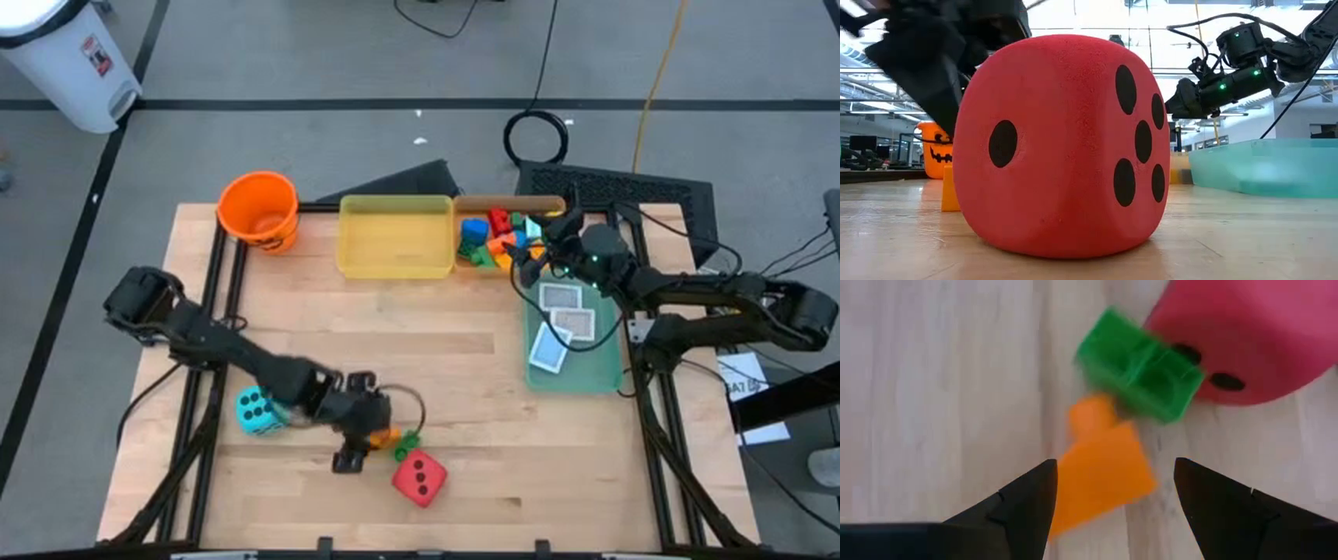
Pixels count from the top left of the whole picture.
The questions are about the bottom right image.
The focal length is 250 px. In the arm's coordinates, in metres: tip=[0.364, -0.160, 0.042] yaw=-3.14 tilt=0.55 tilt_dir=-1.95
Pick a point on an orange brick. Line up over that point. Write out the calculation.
Orange brick: pixel (1101, 463)
Going straight down, the gripper lands at: (1110, 466)
Offset right in the picture ≈ -0.004 m
Offset up in the picture ≈ 0.001 m
Picture right, in the arm's axes = (cos(yaw), sin(yaw)) = (cos(-3.14), sin(-3.14)) = (-1.000, -0.002)
Picture up, in the arm's axes = (-sin(yaw), cos(yaw)) = (0.002, -1.000)
Move = offset right * picture right + offset up * picture up = -0.004 * (-1.000, -0.002) + 0.001 * (0.002, -1.000) = (0.004, -0.001) m
New position = tip + move = (0.364, -0.160) + (0.004, -0.001) = (0.368, -0.161) m
Distance to move = sqrt(0.004^2 + (-0.001)^2) = 0.004 m
Lined up before the move (within 0.02 m)? 0.004 < 0.02, so yes
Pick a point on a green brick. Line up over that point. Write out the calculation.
Green brick: pixel (1140, 364)
Going straight down, the gripper lands at: (1110, 466)
Offset right in the picture ≈ 0.014 m
Offset up in the picture ≈ 0.048 m
Picture right, in the arm's axes = (cos(yaw), sin(yaw)) = (cos(-3.14), sin(-3.14)) = (-1.000, -0.002)
Picture up, in the arm's axes = (-sin(yaw), cos(yaw)) = (0.002, -1.000)
Move = offset right * picture right + offset up * picture up = 0.014 * (-1.000, -0.002) + 0.048 * (0.002, -1.000) = (-0.014, -0.048) m
New position = tip + move = (0.364, -0.160) + (-0.014, -0.048) = (0.350, -0.208) m
Distance to move = sqrt((-0.014)^2 + (-0.048)^2) = 0.050 m
Lined up before the move (within 0.02 m)? 0.050 >= 0.02, so no
